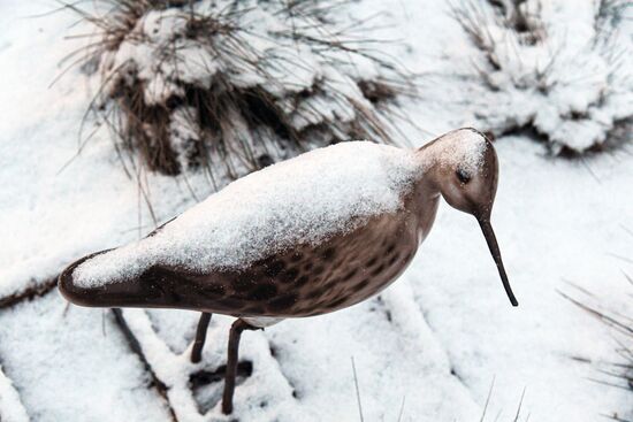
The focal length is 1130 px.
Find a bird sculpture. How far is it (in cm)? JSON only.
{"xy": [297, 236], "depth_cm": 65.3}
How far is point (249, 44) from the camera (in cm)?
97.6
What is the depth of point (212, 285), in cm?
65.0
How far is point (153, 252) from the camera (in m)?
0.65
